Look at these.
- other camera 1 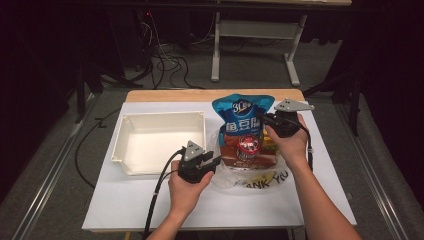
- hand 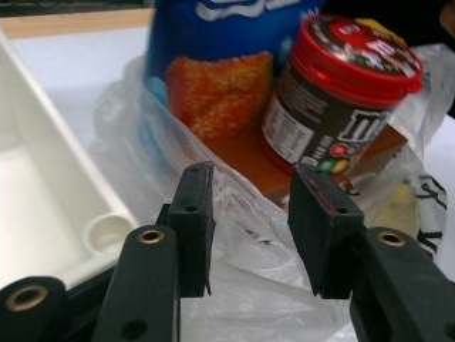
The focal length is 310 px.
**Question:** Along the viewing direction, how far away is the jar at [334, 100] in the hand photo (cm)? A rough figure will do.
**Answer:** about 15 centimeters

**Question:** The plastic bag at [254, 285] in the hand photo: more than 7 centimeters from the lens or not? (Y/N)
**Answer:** Y

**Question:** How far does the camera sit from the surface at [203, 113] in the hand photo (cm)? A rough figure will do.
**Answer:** about 19 centimeters

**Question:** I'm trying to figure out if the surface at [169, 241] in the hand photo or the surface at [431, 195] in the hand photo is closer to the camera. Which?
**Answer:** the surface at [169, 241] in the hand photo

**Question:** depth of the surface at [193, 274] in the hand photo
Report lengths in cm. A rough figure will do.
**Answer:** about 8 centimeters

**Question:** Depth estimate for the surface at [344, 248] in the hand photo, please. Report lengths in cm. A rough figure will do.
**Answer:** about 8 centimeters

